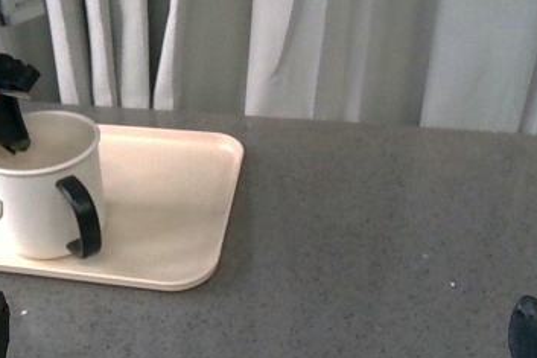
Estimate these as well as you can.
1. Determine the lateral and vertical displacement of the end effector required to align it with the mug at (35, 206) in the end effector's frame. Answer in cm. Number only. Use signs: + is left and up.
(13.4, -16.6)
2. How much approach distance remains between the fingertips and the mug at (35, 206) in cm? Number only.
28.7
